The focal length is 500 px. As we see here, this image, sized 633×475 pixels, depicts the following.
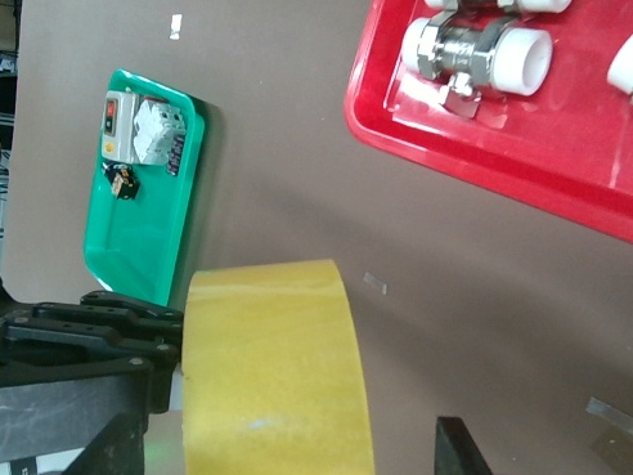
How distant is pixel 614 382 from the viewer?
1.048ft

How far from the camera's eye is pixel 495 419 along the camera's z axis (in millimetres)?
376

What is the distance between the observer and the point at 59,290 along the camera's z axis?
1027mm

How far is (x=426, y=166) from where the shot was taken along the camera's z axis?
397 mm

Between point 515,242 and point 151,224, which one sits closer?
point 515,242

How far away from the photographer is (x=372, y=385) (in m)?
0.46

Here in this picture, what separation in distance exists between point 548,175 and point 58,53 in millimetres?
1008

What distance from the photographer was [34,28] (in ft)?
3.66

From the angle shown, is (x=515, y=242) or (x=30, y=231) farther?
(x=30, y=231)

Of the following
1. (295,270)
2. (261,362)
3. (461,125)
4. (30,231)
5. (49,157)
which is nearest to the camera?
(261,362)

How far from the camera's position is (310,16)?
0.51 meters

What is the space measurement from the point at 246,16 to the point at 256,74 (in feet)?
0.24

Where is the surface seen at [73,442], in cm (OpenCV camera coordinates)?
(-9.5, 8.0, 19.5)

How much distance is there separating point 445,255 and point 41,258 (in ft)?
3.25

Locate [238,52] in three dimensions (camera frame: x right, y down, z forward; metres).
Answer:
(-0.092, -0.221, 0.598)

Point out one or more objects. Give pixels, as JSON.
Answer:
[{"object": "yellow band", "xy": [273, 407]}]

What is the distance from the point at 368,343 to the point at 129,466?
0.34 metres

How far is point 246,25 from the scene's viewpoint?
1.929 feet
